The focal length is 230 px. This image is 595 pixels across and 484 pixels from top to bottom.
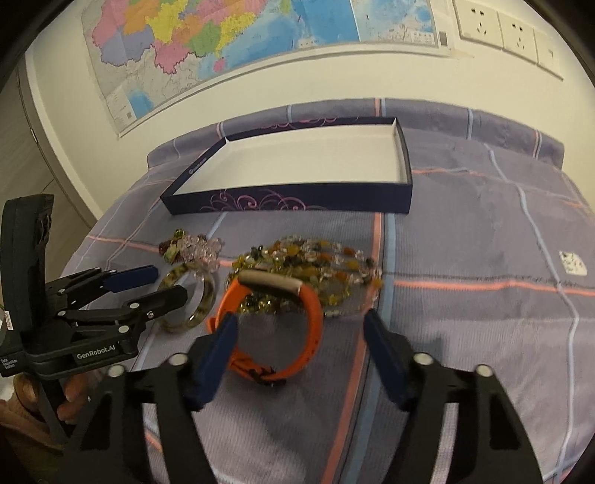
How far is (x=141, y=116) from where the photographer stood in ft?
1.489

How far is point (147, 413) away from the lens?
4.31 inches

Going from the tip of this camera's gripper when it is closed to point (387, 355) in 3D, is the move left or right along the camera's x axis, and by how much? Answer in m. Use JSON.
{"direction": "right", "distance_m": 0.034}

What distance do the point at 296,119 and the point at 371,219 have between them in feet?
0.985

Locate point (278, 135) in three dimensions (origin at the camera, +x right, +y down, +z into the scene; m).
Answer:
(-0.033, -0.201, 0.337)

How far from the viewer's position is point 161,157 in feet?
1.709

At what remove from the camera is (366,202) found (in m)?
0.185

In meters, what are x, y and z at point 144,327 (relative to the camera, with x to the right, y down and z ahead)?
(-0.103, 0.047, 0.122)

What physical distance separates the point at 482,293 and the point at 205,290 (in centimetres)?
20.7

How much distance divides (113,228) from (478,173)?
1.912 feet

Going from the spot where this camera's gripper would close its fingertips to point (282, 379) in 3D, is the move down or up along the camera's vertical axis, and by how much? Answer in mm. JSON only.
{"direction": "down", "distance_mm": 33}

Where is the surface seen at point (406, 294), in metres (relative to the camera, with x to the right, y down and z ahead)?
(0.070, 0.024, 0.135)

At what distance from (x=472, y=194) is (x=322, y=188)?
158mm

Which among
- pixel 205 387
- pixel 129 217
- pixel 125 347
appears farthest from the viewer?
pixel 129 217

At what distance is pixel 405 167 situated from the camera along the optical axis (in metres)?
0.191

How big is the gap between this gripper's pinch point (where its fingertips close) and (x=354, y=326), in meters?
0.034

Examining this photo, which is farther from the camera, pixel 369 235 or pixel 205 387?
pixel 369 235

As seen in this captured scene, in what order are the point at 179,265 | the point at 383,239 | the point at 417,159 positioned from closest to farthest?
the point at 383,239, the point at 179,265, the point at 417,159

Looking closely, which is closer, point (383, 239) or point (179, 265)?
point (383, 239)

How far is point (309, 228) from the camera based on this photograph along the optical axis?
0.196 metres

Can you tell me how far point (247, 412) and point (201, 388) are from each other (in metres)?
0.065

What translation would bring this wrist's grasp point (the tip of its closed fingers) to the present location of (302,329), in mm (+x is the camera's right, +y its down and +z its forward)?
(2, 9, 9)

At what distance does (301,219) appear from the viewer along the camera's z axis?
20.6 cm

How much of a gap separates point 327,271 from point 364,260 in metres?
0.034

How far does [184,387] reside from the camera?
0.201ft

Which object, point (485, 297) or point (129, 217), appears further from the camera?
point (129, 217)

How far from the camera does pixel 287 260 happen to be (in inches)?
6.27
